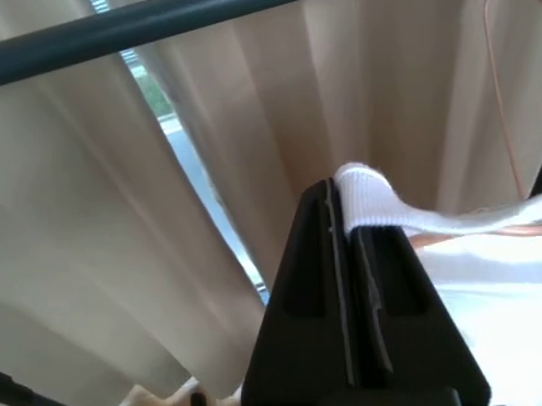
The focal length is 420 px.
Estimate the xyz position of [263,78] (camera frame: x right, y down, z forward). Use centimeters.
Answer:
(-0.9, -17.1, 57.1)

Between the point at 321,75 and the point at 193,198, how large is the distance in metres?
0.30

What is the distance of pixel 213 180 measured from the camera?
0.70 metres

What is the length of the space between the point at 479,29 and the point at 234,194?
45.6cm

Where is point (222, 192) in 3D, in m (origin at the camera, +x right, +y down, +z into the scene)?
(-0.081, -0.018, 0.720)

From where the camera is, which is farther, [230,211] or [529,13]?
[230,211]

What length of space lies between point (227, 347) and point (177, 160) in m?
0.64

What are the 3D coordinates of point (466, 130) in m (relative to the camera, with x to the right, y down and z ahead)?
(0.337, -0.126, 0.679)

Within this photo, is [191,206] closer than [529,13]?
No

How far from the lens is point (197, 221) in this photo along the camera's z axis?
760 mm

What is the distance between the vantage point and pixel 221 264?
0.86 m

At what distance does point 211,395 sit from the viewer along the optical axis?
125.5 centimetres

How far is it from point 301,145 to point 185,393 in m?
0.93

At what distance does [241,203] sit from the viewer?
29.29 inches

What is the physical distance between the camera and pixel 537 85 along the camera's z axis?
2.026 feet

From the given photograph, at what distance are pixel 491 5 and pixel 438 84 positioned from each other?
0.419 ft

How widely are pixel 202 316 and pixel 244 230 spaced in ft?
0.99

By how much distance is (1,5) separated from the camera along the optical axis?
18.41 inches

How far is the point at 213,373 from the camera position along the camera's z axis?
47.11 inches

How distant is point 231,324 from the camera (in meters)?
1.03
